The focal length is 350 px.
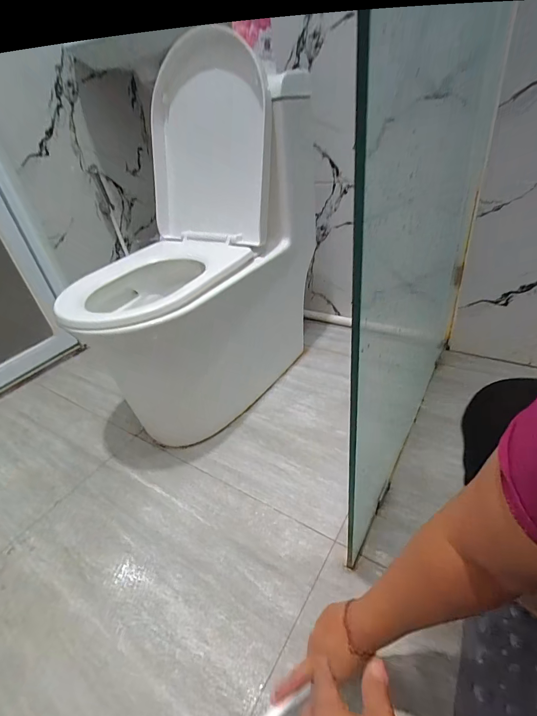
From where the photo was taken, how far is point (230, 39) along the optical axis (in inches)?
28.02

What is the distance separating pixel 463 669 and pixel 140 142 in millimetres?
1631

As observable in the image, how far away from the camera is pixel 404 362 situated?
1.181 meters

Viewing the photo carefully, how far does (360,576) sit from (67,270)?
1.268 m

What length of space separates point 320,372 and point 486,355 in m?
0.492

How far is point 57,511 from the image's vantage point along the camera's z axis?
2.657ft

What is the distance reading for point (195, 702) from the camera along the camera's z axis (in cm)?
52.2

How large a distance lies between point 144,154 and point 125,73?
238 millimetres

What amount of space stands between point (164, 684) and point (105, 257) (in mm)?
1261

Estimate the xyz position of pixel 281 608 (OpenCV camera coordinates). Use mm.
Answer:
(23, 428, 607)

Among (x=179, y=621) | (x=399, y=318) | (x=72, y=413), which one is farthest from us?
(x=399, y=318)

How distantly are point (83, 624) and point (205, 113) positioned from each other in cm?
107.7

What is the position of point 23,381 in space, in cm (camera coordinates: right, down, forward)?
(-86.0, 8.1, 124.4)

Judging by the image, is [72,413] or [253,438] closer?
[253,438]

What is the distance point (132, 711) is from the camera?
520 mm

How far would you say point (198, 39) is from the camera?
70.1cm

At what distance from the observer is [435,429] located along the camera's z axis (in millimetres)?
884

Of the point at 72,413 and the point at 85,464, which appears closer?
the point at 85,464

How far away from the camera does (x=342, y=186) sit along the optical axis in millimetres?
1094

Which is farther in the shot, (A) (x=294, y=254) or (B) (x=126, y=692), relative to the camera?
(A) (x=294, y=254)

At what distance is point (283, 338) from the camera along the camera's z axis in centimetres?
116.3

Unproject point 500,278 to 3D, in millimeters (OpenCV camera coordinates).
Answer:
(619, -213, 946)

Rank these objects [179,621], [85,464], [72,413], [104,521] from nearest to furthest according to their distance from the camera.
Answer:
[179,621] < [104,521] < [85,464] < [72,413]
